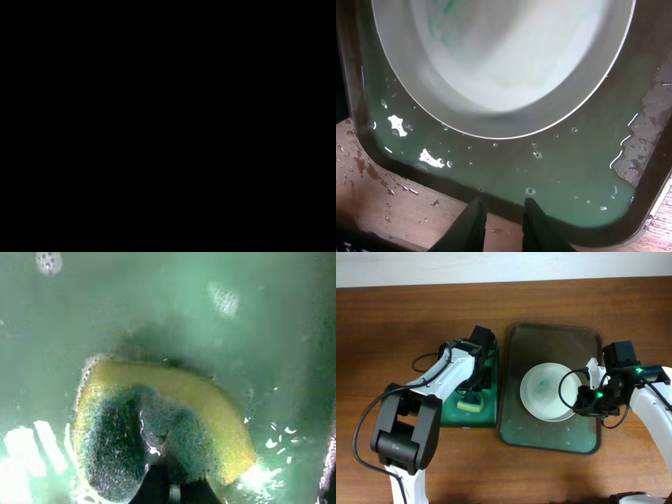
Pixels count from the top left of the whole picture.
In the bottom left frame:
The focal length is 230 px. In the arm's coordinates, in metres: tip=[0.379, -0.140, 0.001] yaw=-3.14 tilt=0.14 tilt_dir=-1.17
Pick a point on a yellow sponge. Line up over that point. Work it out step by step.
Yellow sponge: pixel (162, 426)
Where the gripper would land: (177, 448)
Error right in the image ≈ -0.005 m
Error up in the image ≈ 0.019 m
Image right, in the arm's axes = (cos(yaw), sin(yaw)) = (cos(-3.14), sin(-3.14)) = (-1.000, -0.002)
Image up, in the arm's axes = (-sin(yaw), cos(yaw)) = (0.002, -1.000)
Move = error right · image right + error up · image up = -0.005 · (-1.000, -0.002) + 0.019 · (0.002, -1.000) = (0.005, -0.019) m
Goal = tip + move = (0.379, -0.140) + (0.005, -0.019) = (0.384, -0.159) m
Distance to move = √(0.005² + (-0.019)²) = 0.01965 m
Lined up before the move (within 0.02 m)? 0.01965 < 0.02, so yes
